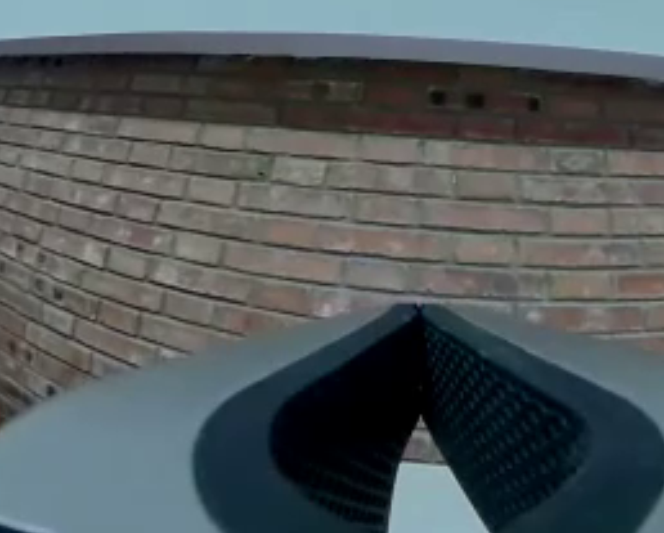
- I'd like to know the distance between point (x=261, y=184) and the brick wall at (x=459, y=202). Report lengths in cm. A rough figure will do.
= 41
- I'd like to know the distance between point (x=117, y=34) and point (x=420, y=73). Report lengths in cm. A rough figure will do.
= 73
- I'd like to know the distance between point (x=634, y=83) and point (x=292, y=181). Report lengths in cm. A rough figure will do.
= 78
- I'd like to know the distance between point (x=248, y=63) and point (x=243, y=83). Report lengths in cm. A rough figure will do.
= 5
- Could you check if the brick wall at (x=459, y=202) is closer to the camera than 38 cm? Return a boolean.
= False
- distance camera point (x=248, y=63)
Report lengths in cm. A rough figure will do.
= 84
